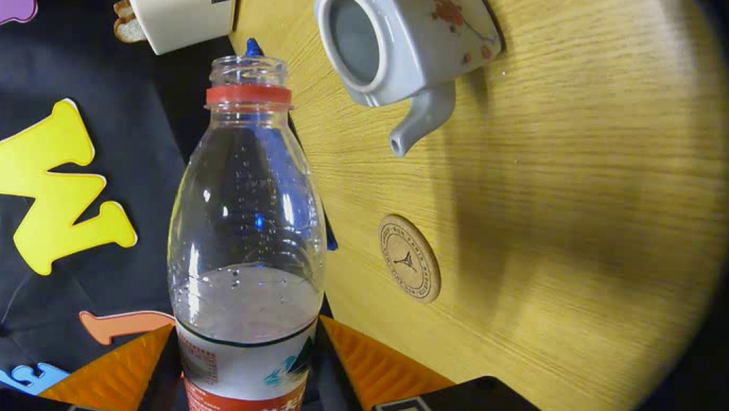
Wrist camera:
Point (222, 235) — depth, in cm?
It's roughly 9.3 cm from the lens.
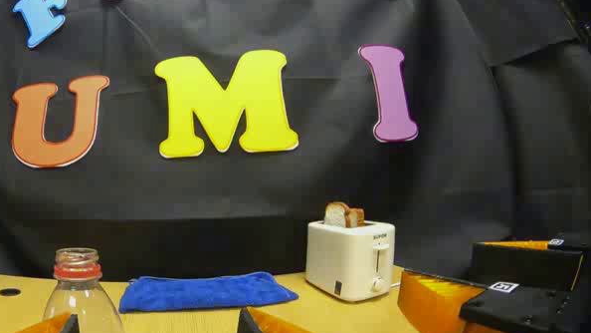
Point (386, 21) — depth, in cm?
It's roughly 92.1 cm from the lens.
